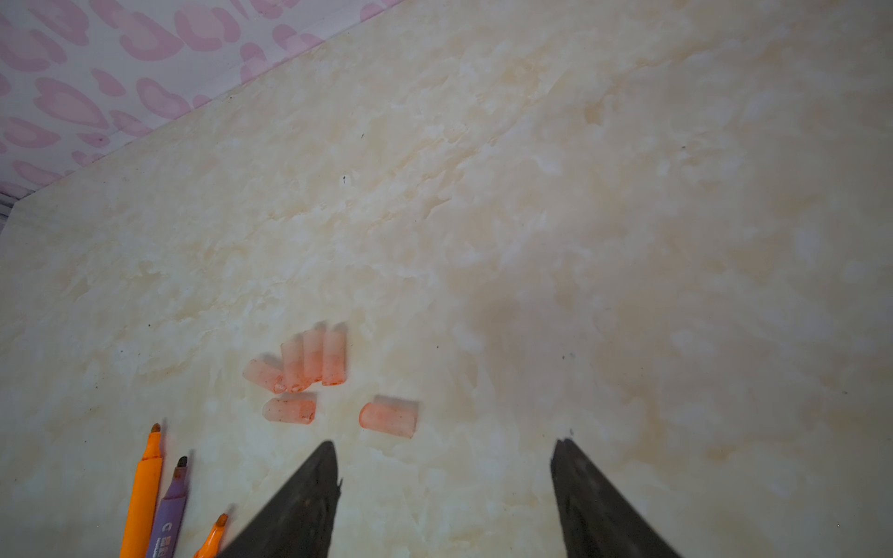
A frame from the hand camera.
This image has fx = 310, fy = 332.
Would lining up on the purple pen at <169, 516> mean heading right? nope
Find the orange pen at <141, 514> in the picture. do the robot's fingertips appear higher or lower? Higher.
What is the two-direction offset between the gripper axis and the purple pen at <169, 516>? Left: 20 cm / down: 16 cm.
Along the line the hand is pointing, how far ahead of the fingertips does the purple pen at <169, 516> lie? Roughly 7 cm.
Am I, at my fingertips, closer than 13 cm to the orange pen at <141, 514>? nope
